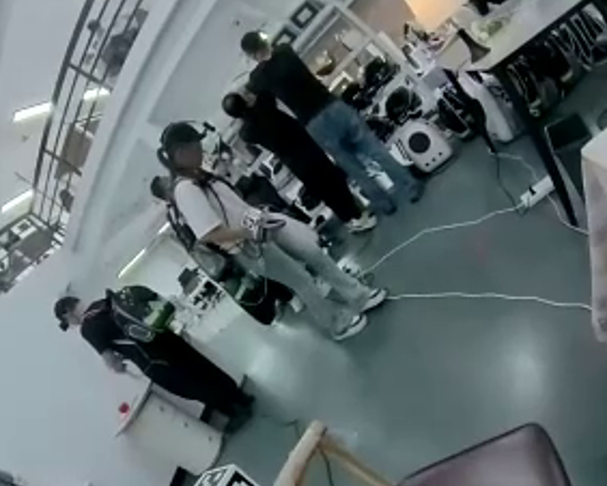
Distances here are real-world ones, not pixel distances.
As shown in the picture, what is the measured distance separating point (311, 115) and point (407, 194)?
3.213ft

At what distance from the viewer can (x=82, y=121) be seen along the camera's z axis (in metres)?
3.454

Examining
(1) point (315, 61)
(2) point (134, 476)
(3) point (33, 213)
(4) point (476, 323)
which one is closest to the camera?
(4) point (476, 323)

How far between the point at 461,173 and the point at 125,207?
3.737 metres

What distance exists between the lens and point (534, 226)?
146.3cm

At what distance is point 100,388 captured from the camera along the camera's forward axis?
1925 millimetres

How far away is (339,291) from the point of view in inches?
83.45

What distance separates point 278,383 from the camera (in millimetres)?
2263

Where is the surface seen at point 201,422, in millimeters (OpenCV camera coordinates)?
(-763, 1348, 2131)

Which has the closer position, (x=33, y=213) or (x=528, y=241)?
(x=528, y=241)

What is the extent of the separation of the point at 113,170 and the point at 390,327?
3.385 m

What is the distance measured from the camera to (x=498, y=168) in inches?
81.14

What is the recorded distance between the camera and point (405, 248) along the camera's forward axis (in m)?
2.285

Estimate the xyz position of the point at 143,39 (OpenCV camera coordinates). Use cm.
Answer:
(-133.7, -192.5, 268.0)

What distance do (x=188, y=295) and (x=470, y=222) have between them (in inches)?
128.60

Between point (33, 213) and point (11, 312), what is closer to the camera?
point (11, 312)

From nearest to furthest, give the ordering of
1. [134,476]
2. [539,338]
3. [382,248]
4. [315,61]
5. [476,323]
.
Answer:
[539,338] → [476,323] → [134,476] → [382,248] → [315,61]

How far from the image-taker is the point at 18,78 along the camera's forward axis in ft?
11.377

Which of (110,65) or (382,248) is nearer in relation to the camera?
(382,248)

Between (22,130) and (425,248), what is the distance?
18.391 ft

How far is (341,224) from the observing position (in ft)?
11.161

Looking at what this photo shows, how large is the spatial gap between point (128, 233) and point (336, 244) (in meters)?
2.905

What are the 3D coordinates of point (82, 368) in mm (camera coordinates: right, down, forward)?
(-1633, 864, 1944)
